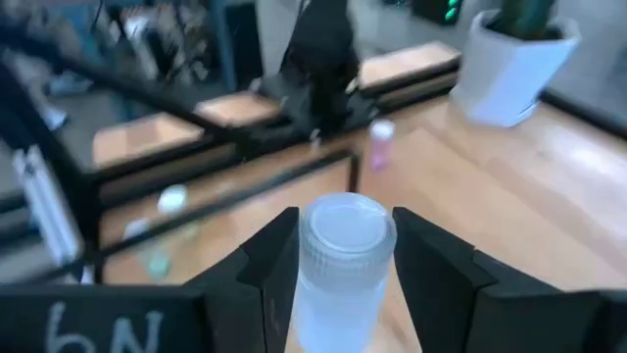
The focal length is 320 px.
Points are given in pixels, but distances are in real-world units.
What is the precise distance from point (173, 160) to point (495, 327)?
17.62 inches

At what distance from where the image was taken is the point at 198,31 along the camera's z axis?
2.29 m

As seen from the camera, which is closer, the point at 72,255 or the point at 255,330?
the point at 255,330

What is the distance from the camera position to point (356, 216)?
0.11 metres

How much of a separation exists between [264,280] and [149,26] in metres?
2.56

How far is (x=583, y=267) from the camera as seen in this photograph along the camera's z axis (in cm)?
33.2

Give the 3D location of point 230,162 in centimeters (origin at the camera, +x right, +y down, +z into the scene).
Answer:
(-11.4, -2.0, 44.6)

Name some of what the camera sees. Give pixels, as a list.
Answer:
- clear-grey medicine bottle [341, 265]

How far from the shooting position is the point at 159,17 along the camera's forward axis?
2.19 m

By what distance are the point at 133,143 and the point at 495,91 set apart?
1.842 ft

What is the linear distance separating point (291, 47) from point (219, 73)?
1.98m

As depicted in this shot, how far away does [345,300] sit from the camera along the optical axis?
10.8 cm

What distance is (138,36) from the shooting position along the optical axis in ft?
6.73

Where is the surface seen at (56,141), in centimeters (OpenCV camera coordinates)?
(-26.7, -3.6, 32.9)

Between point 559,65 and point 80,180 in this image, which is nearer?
point 80,180

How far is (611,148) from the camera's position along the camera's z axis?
1.554ft

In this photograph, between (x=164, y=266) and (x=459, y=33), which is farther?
(x=459, y=33)

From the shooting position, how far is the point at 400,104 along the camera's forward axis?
1.842ft
